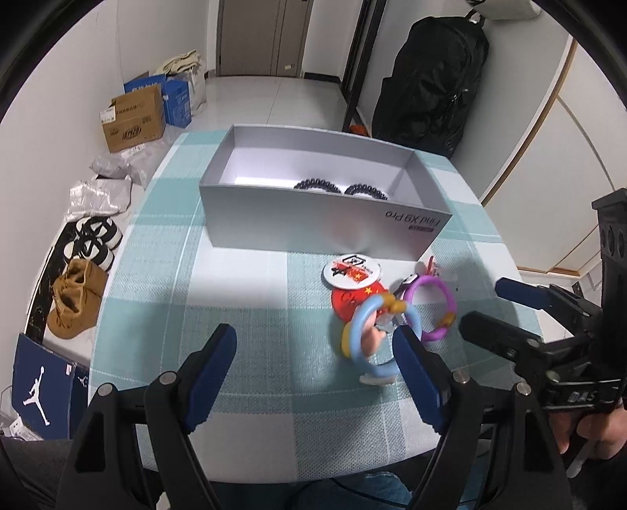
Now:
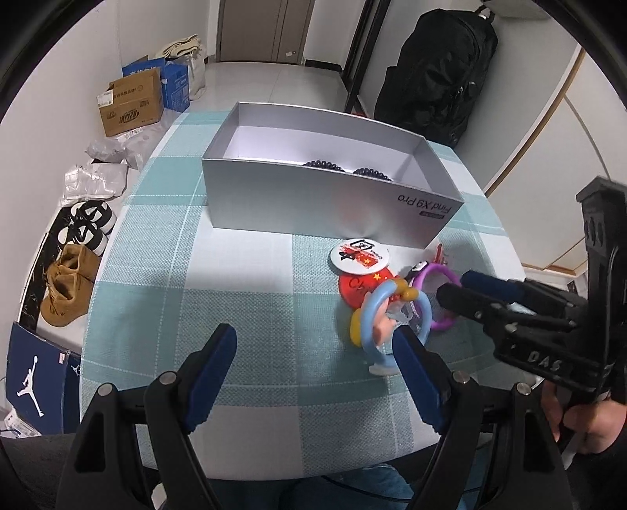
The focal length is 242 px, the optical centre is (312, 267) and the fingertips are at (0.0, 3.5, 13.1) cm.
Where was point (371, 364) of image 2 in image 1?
[362, 374]
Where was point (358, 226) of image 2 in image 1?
[350, 242]
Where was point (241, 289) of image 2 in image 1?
[239, 305]
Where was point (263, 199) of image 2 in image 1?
[258, 220]
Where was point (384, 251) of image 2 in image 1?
[375, 265]
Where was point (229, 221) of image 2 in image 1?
[227, 241]
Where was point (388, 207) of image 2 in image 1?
[379, 223]
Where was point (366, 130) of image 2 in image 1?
[359, 147]
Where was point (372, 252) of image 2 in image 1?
[362, 267]
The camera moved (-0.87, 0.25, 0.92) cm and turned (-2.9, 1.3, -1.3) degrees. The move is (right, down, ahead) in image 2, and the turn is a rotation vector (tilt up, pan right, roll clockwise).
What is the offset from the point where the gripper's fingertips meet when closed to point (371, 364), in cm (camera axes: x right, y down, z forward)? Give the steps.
In image 1: (362, 374)
Lens distortion: small
Corrected for the turn = (362, 374) rotated by (2.9, -1.3, 1.3) degrees = (353, 360)
Disparity in x = 353 − 371 = -18 px
Pixels from centre = 353 − 312 = 41 px
Depth = (focal length × move right − pixels from centre × move ahead) ÷ disparity = (242 × (-0.87) − 41 × 0.92) ÷ (-18) = (-210.54 − 37.72) ÷ (-18) = -248.26 ÷ (-18) = 13.8 cm
Right of the camera ≈ 3.6 cm
Down from the camera ≈ 6.0 cm
Offset = (right, down, depth) − fingertips = (3.6, 6.0, 13.8) − (0.0, 3.5, 13.1) = (3.6, 2.5, 0.7) cm
Between the fingers? no
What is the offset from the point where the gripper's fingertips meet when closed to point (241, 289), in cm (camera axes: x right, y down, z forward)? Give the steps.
In image 1: (239, 305)
Lens distortion: small
Corrected for the turn = (239, 305) rotated by (2.9, -1.3, 1.3) degrees = (233, 291)
Disparity in x = 233 − 241 = -8 px, too small to triangulate
Depth ≈ 15.1 cm
Right of the camera ≈ -4.6 cm
Down from the camera ≈ 1.4 cm
Offset = (right, down, depth) − fingertips = (-4.6, 1.4, 15.1) − (0.0, 3.5, 13.1) = (-4.6, -2.1, 2.0) cm
Between the fingers? no
